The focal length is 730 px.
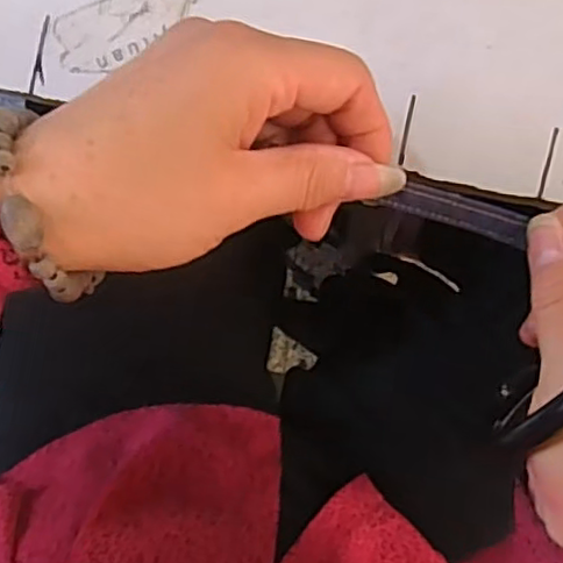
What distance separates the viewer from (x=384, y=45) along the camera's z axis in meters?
0.28

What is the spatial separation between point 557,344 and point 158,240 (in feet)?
0.42

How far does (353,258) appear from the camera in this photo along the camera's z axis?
1046mm

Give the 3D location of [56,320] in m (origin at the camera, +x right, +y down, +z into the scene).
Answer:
(-0.171, 0.030, 0.558)

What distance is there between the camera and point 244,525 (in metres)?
0.41

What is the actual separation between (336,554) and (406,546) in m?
0.06

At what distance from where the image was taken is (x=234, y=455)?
45.9 cm

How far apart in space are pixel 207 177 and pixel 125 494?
0.862ft

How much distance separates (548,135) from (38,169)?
190mm

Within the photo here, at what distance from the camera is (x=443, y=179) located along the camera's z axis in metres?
0.28

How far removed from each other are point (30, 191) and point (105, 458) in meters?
0.30

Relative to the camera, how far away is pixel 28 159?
0.659 feet

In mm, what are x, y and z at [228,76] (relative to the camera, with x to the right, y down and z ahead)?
(-15, -57, 204)

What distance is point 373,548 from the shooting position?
0.47 m

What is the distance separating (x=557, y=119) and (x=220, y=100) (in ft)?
0.48

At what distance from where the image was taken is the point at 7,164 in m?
0.20

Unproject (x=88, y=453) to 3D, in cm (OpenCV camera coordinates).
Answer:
(-12.2, 10.9, 46.4)

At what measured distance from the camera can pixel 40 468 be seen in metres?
0.46
